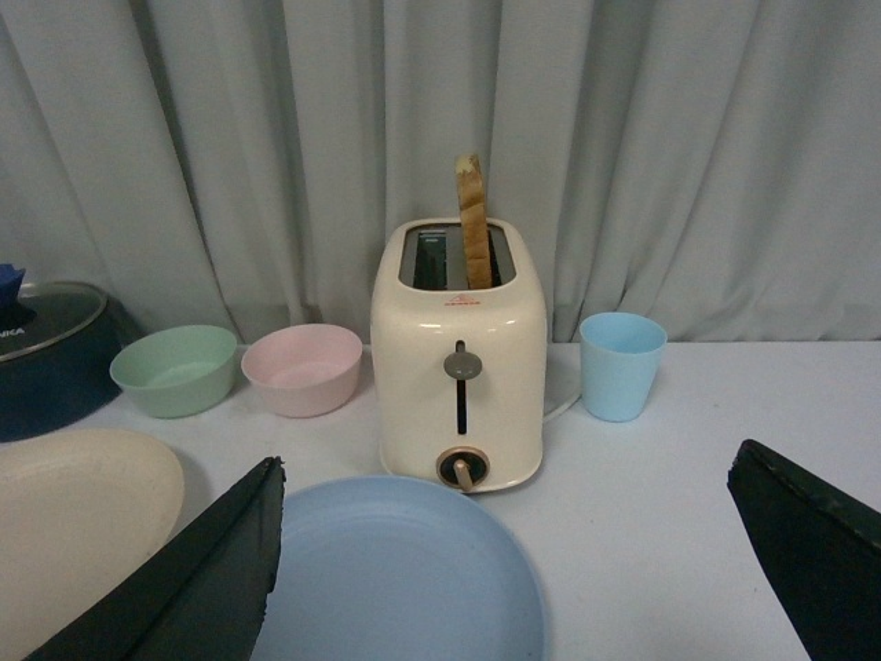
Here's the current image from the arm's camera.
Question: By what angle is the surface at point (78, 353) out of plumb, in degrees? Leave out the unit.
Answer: 1

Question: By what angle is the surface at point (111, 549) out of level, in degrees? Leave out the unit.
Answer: 2

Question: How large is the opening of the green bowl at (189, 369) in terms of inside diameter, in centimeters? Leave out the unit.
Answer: 10.3

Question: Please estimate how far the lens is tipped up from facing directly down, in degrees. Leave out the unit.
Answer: 60

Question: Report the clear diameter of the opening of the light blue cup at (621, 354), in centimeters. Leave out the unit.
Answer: 6.9

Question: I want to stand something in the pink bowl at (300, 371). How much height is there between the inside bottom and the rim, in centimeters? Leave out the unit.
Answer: 4.1

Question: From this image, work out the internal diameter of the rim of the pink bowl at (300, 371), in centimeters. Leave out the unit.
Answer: 10.7

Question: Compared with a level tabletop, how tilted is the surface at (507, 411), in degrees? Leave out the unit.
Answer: 88

